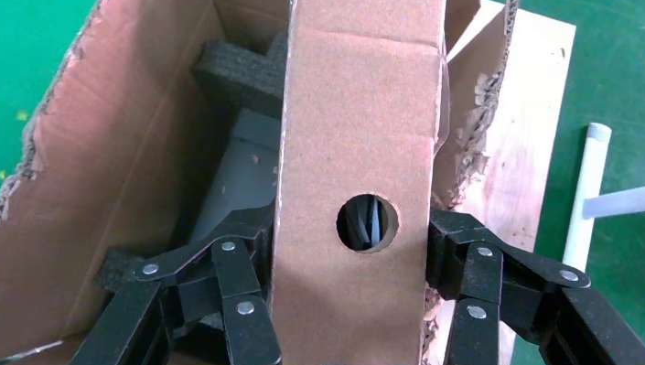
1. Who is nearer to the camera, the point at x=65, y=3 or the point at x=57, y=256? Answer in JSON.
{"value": "point at x=57, y=256"}
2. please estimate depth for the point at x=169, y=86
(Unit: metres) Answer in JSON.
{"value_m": 0.445}
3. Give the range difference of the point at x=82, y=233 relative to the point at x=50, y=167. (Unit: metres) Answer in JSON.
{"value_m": 0.064}
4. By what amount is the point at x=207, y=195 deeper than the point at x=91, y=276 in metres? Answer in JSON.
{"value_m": 0.154}
